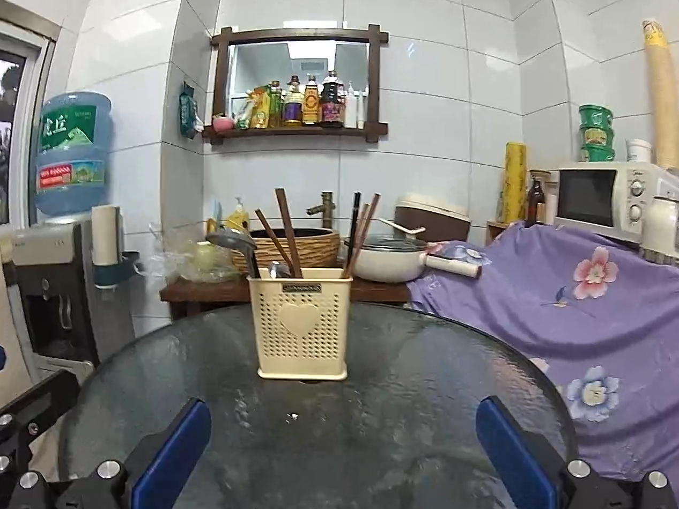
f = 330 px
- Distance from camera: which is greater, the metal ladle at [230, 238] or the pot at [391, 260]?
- The more distant is the pot.
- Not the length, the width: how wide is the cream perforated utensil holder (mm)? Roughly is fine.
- 135 millimetres
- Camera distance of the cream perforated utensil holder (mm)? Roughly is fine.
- 462 millimetres or so.
